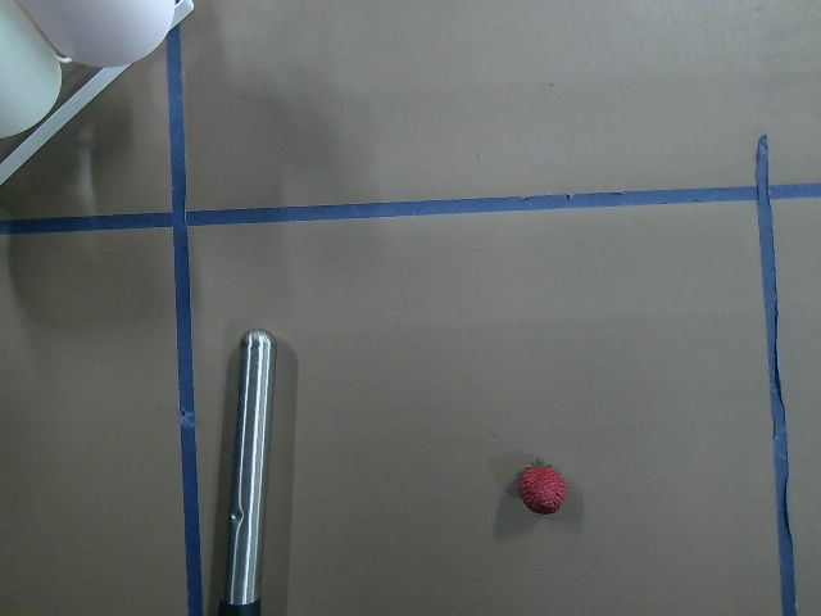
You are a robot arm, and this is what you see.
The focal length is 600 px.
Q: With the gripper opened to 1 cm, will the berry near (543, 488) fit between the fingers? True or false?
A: false
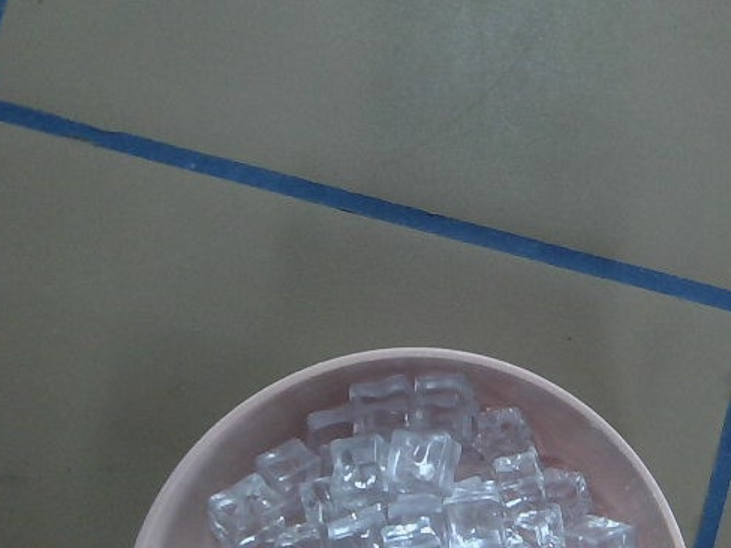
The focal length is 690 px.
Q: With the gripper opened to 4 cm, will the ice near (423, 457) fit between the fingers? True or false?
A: true
